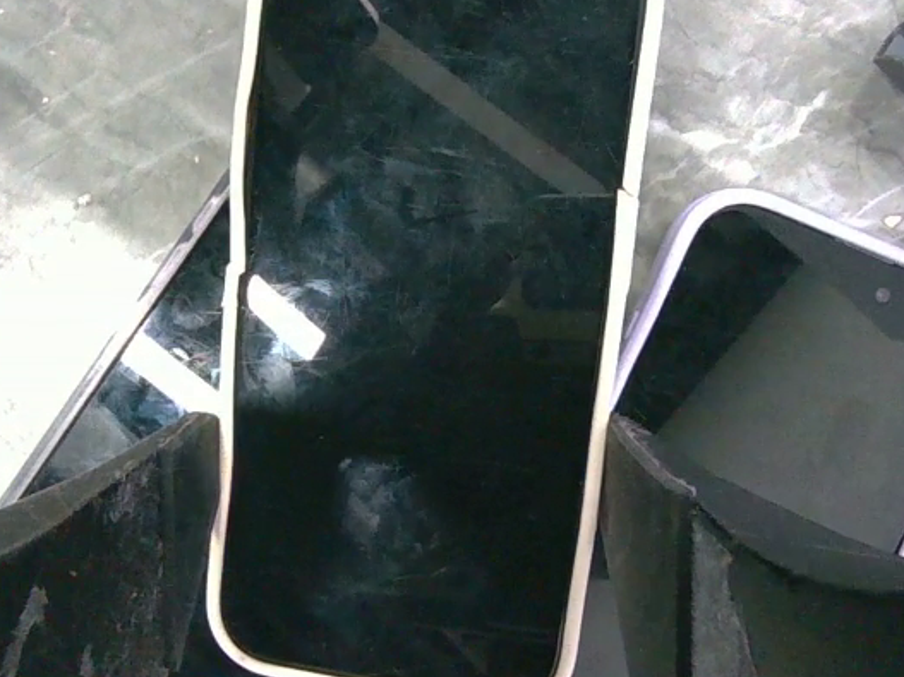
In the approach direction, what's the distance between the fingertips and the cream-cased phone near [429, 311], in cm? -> 1.2 centimeters.
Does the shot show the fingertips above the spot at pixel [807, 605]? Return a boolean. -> True.
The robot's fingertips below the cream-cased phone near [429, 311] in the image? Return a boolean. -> True.
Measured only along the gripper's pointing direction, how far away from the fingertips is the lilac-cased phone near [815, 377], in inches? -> 0.5 inches.
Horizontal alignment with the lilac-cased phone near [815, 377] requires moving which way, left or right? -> Right.
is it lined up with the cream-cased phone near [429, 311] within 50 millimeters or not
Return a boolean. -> True
